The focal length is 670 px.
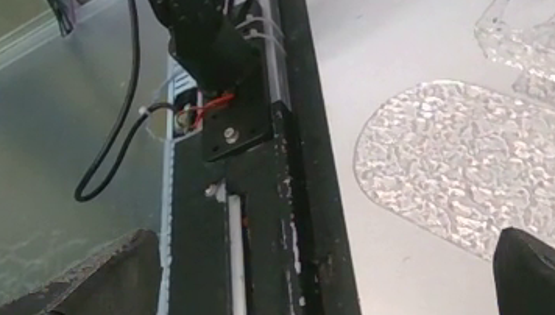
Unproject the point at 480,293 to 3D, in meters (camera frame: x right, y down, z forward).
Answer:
(0.129, 0.086, 0.415)

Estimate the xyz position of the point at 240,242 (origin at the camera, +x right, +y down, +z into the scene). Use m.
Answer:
(-0.028, 0.068, 0.543)

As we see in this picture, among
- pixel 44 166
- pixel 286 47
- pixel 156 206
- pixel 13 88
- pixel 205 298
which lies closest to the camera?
pixel 205 298

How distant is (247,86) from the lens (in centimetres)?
63.7

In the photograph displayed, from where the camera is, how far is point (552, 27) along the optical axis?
1.317 feet

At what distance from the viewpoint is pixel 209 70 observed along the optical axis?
2.027 feet

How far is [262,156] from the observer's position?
0.581m

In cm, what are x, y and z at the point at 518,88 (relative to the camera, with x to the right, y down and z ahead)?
(17.9, -5.1, 48.5)

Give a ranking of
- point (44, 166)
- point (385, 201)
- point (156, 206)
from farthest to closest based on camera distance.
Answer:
point (44, 166) > point (156, 206) > point (385, 201)

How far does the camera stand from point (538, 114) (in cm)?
46.4

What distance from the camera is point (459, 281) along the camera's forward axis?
427mm

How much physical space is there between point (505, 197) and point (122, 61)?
514 millimetres

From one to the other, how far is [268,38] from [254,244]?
0.223m

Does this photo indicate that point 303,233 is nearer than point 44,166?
Yes

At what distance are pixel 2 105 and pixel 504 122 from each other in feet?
2.220

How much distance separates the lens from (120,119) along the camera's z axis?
2.354 ft

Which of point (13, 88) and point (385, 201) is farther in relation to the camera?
point (13, 88)

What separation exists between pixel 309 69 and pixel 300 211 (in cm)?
15.4

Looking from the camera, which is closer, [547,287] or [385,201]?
[547,287]

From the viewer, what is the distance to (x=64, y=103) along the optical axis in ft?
2.694

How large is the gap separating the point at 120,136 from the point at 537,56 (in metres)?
0.454

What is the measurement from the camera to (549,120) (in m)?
0.455

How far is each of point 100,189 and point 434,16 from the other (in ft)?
1.190
